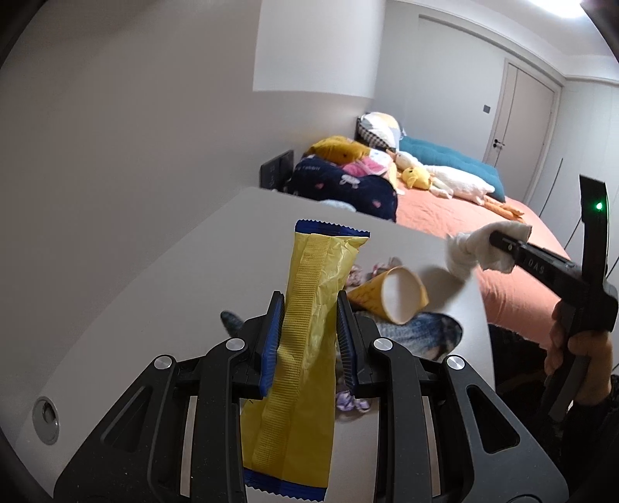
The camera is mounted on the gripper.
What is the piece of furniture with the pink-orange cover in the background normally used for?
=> It is normally used for sleeping on.
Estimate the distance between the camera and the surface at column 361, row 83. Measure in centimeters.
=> 141.8 centimetres
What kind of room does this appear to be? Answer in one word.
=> Bedroom
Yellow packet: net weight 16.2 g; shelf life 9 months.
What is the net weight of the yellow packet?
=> The net weight of the yellow packet is 16.2 g.
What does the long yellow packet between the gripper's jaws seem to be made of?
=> It seems to be made of thin plastic film.
